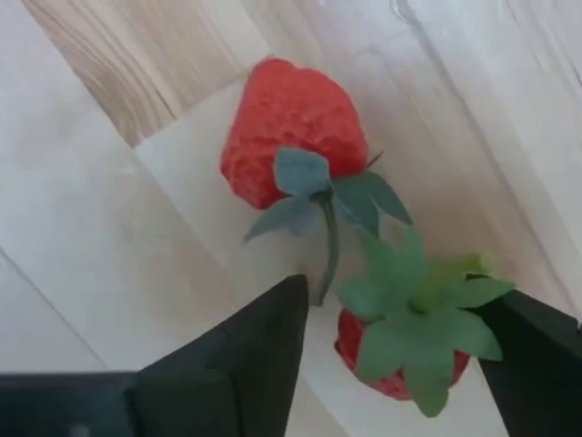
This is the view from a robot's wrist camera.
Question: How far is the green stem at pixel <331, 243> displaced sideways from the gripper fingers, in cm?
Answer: left 1.5 centimeters

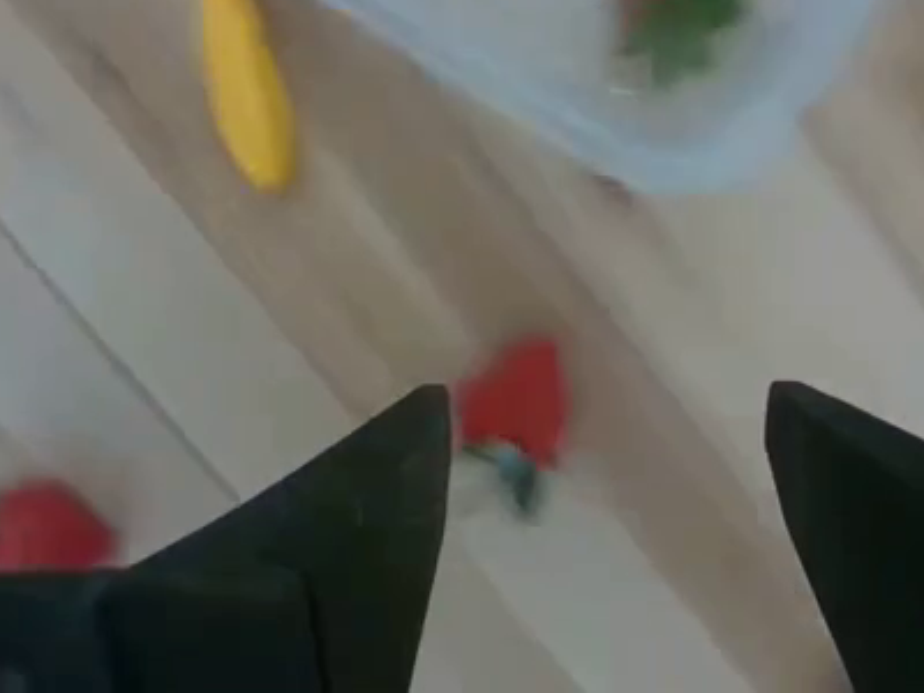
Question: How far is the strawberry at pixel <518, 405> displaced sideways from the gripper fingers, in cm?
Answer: left 1.6 centimeters

